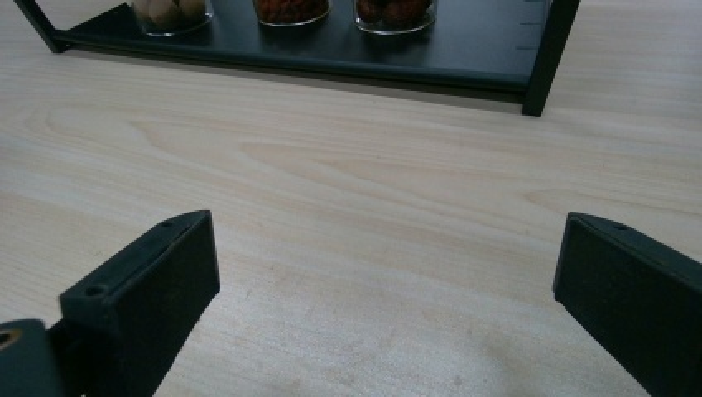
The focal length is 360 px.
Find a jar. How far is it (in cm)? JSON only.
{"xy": [383, 17], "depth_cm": 25.5}
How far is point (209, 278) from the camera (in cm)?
8.4
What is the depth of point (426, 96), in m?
0.218
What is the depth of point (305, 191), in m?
0.172
